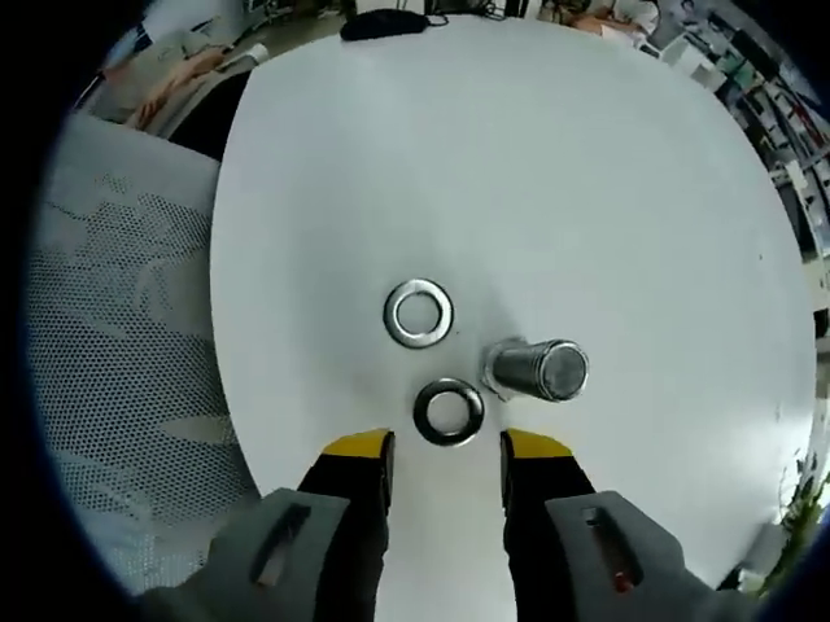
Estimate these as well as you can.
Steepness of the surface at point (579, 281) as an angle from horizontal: 0 deg
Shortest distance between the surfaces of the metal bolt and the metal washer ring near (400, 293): 2.3 cm
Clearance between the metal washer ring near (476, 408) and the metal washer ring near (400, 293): 1.7 cm
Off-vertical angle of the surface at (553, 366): 79 deg
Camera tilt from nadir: 10 deg
